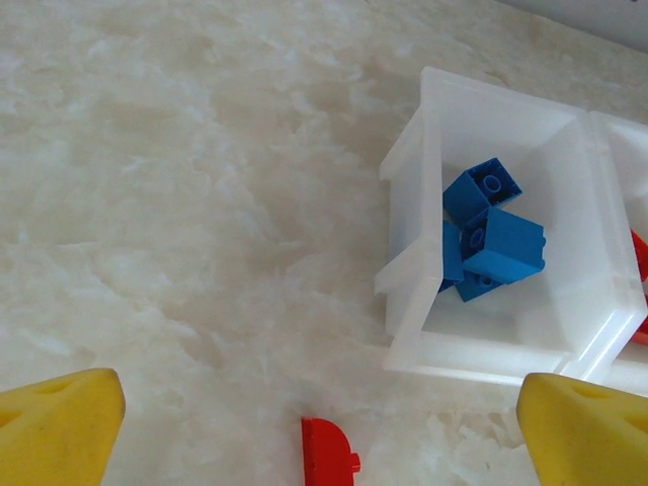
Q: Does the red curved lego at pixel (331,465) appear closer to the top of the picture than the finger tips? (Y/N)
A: N.
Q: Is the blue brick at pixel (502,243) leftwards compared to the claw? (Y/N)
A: N.
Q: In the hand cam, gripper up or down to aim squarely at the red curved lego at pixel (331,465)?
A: Direction: down.
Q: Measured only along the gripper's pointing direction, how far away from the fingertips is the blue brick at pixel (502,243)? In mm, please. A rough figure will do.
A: About 148 millimetres.
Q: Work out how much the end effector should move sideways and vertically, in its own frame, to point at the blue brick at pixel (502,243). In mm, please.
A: Move 110 millimetres right and 32 millimetres down.
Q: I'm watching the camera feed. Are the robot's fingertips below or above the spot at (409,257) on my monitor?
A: The robot's fingertips appear below the spot at (409,257) in the 2D image.
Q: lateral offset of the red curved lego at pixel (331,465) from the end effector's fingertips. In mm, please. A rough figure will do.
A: From here, 6 millimetres right.
